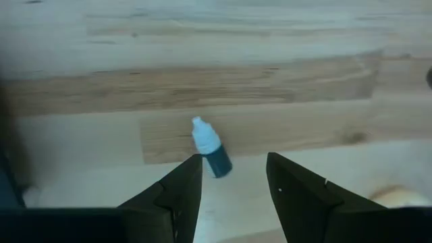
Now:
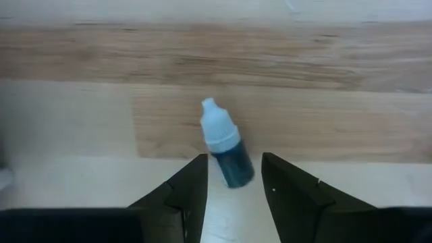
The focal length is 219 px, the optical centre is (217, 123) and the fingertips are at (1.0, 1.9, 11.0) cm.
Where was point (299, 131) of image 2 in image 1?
[260, 133]
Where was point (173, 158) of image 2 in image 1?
[171, 163]
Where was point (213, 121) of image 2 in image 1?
[201, 132]
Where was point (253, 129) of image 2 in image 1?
[230, 135]
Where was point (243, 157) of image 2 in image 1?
[224, 155]
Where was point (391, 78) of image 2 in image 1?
[314, 93]
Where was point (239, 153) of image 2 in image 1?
[221, 153]
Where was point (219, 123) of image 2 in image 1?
[206, 133]
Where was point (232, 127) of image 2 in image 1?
[215, 135]
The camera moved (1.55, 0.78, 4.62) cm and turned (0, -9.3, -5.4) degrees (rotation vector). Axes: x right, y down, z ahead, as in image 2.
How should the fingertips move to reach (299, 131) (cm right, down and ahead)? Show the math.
In image 1: (260, 133)
Lens distortion: small
Without the rotation = (260, 133) rotated by (0, 9.3, 5.4) degrees = (297, 139)
Shift in y = 139 − 131 = 8 px, too small to triangulate
Depth by eye ≈ 12.6 cm
Right of the camera = (x − centre x) × depth ÷ focal length = (299 − 217) × 12.6 ÷ 219 = 4.7 cm
Down from the camera = (y − centre y) × depth ÷ focal length = (131 − 123) × 12.6 ÷ 219 = 0.5 cm
From the fingertips = (right, down, depth) − fingertips = (4.7, 0.5, 12.6) − (1.0, 1.9, 11.0) = (3.7, -1.4, 1.6) cm
Between the fingers? no
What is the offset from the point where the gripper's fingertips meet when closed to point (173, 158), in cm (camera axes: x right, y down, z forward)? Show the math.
In image 1: (171, 163)
Lens distortion: small
Without the rotation = (171, 163) rotated by (0, 9.3, 5.4) degrees = (204, 159)
Shift in x = 204 − 173 = 31 px
Pixels from centre = 204 − 217 = -13 px
Depth = (focal length × move right − pixels from centre × move ahead) ÷ shift = (219 × 1.55 − (-13) × 4.62) ÷ 31 = (339.45 − (-60.06)) ÷ 31 = 399.51 ÷ 31 = 12.9 cm
Right of the camera = (x − centre x) × depth ÷ focal length = (173 − 217) × 12.9 ÷ 219 = -2.6 cm
Down from the camera = (y − centre y) × depth ÷ focal length = (158 − 123) × 12.9 ÷ 219 = 2.1 cm
From the fingertips = (right, down, depth) − fingertips = (-2.6, 2.1, 12.9) − (1.0, 1.9, 11.0) = (-3.6, 0.2, 1.9) cm
Between the fingers? no
